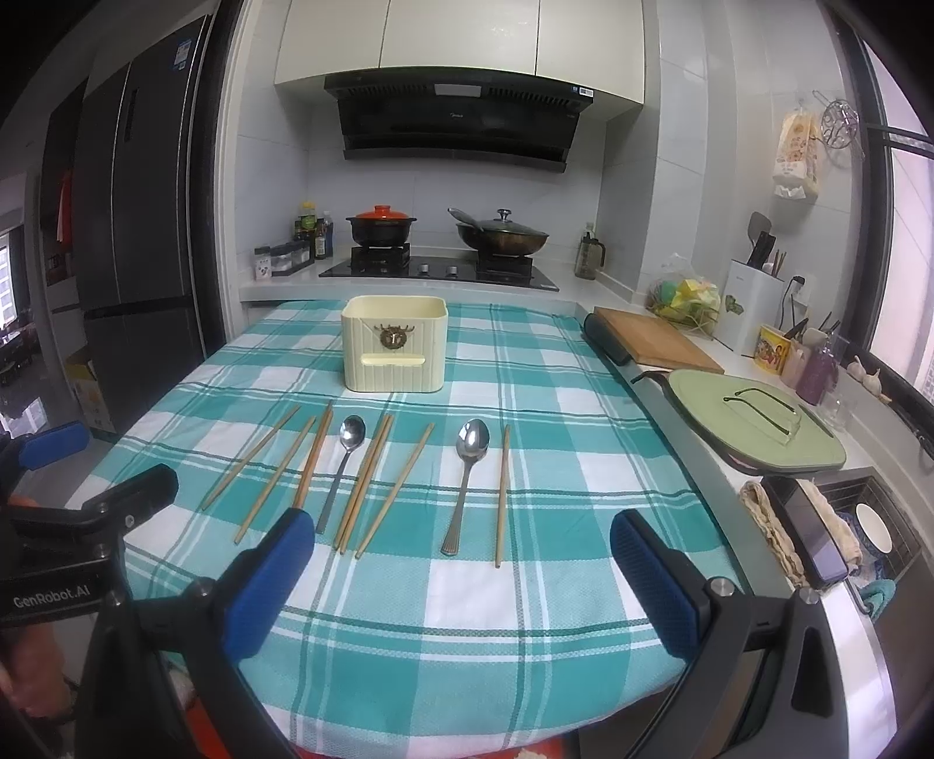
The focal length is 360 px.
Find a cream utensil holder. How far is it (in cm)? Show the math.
Pixel: (394, 336)
Opposite edges: (343, 343), (445, 344)
Apparent size = √((445 - 343)² + (344 - 343)²) = 102 px
True size ≈ 15.3 cm
Depth = focal length · true size / apparent size = 360 · 15.3 / 102 = 54.0 cm
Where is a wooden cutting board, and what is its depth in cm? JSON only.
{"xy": [653, 344], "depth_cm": 64.2}
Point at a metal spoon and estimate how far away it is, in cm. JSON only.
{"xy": [474, 436], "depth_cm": 44.6}
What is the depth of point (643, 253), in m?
0.94
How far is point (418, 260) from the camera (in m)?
1.29
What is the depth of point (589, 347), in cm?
81.5
